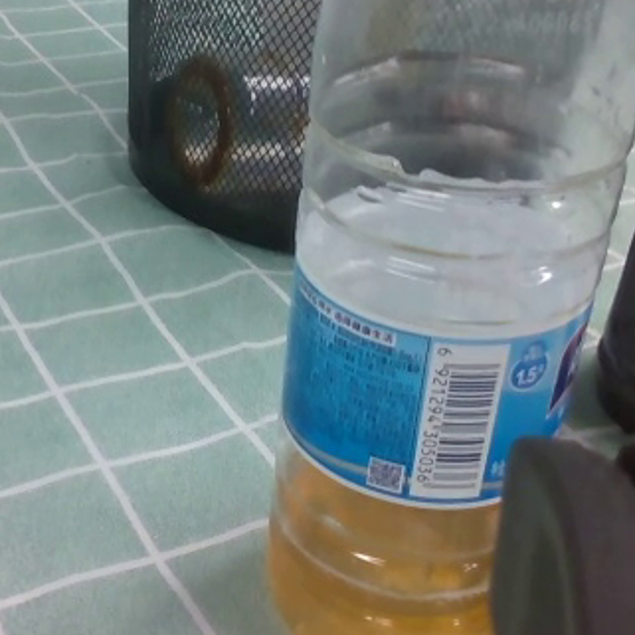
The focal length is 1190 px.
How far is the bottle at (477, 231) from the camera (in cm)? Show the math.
Physical span ≈ 5.9 cm
Edge pixels: (300, 213), (605, 244)
Span in pixels = √((605 - 300)² + (244 - 213)²) = 307 px
Distance from the camera = focal length × physical span / span in pixels = 1190 × 5.9 / 307 = 22.9 cm
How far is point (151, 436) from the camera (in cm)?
36.5
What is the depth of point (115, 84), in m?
0.592
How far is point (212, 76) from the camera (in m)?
0.447
